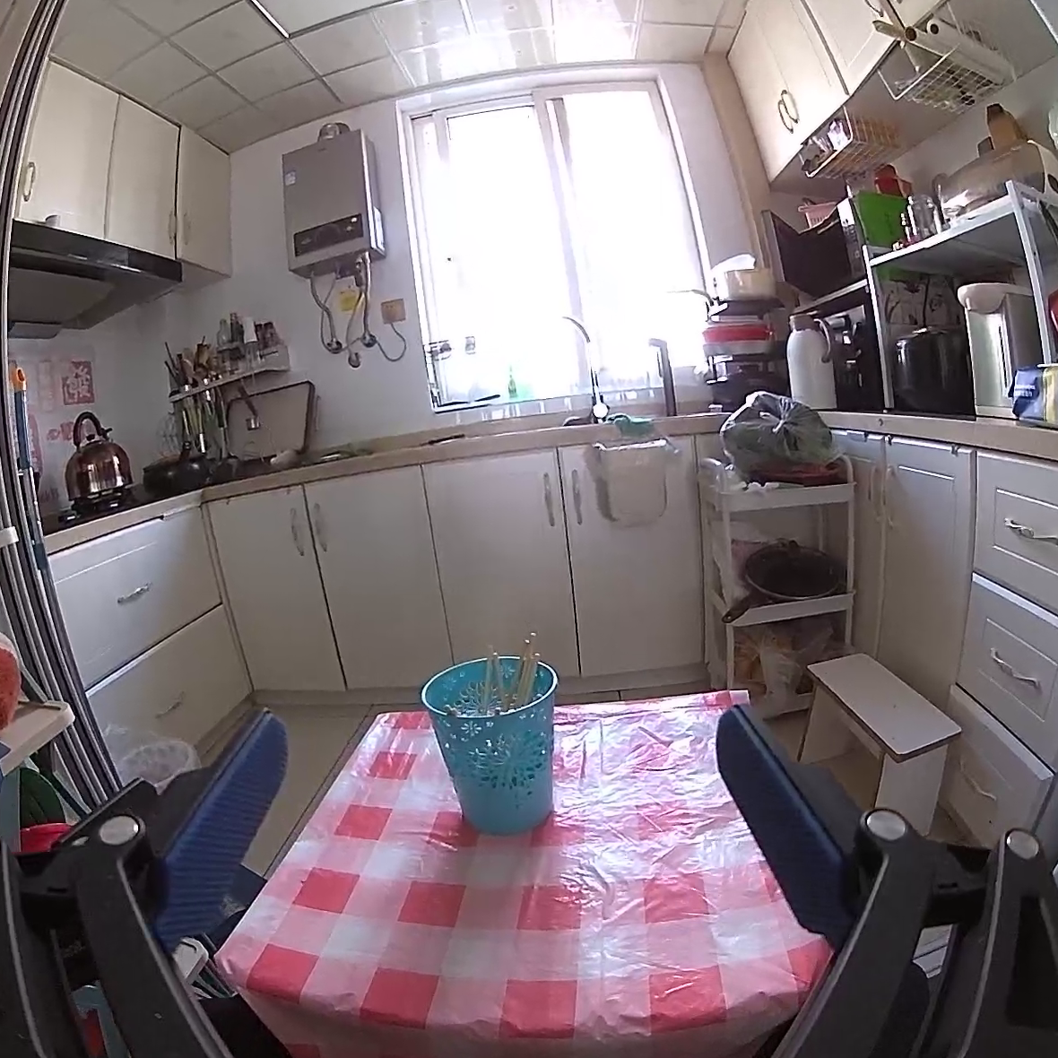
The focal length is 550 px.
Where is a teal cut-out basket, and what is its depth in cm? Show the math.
Location: (500, 757)
Edges: (439, 745), (552, 749)
Size in the image = √((552 - 439)² + (749 - 745)²) = 113 px
Physical size ≈ 11.1 cm
Depth = focal length · physical size / size in the image = 550 · 11.1 / 113 = 54.0 cm
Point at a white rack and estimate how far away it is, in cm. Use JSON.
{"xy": [729, 502], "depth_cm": 116.8}
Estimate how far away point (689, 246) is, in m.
1.78
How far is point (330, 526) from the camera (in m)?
1.56
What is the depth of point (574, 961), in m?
0.35
